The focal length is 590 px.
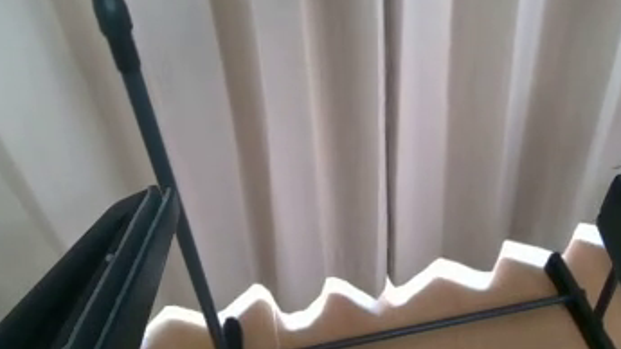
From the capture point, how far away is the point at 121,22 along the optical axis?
633 millimetres

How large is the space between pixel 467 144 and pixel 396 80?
24.5cm

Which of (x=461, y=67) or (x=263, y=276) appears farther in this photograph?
(x=263, y=276)

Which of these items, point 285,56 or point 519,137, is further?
point 519,137

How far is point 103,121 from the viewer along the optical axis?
3.247ft

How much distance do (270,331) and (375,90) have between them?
612 millimetres

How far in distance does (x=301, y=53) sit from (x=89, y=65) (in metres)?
0.321

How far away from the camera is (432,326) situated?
1.246m

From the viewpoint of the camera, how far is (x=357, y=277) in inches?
51.32

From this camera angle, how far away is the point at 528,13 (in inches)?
38.46

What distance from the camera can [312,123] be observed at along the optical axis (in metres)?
1.065

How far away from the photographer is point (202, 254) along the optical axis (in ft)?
3.946

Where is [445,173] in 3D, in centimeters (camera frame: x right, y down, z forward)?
(27.5, -0.1, 119.7)

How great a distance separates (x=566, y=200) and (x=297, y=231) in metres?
0.577

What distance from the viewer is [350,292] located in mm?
1342

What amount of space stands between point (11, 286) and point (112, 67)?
1.992ft

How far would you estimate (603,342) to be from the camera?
1.149m

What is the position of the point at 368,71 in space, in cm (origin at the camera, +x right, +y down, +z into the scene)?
(9.3, -16.2, 95.4)

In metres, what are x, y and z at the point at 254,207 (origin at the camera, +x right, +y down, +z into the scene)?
(-0.103, 0.064, 1.133)

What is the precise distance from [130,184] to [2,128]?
229 millimetres
